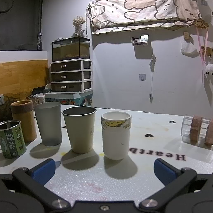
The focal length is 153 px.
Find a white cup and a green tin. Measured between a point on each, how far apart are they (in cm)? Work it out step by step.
White cup: pixel (116, 134), depth ≈ 30.6 cm
Green tin: pixel (11, 138), depth ≈ 32.2 cm
Difference in the image plane ≈ 25.3 cm
Depth difference = 32.2 − 30.6 = 1.6 cm
Straight-line distance = √(difference in the image plane² + depth difference²) = √(25.3² + 1.6²) = 25.4 cm
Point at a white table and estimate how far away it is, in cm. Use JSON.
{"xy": [144, 176], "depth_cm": 28.0}
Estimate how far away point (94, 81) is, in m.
1.385
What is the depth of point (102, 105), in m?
1.435
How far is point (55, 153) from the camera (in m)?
0.370
